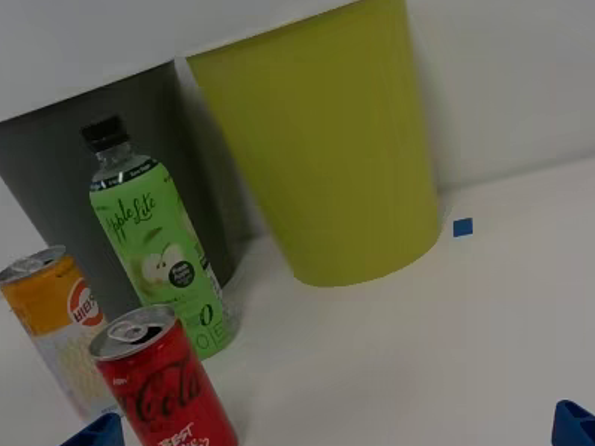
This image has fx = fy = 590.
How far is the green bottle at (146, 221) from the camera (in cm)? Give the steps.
Physical span ≈ 20.5 cm
Opposite edges: (97, 122), (213, 354)
Span in pixels = √((213 - 97)² + (354 - 122)²) = 259 px
Depth = focal length × physical span / span in pixels = 590 × 20.5 / 259 = 46.7 cm
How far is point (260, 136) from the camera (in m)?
0.473
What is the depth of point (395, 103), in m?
0.480
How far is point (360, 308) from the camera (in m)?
0.492
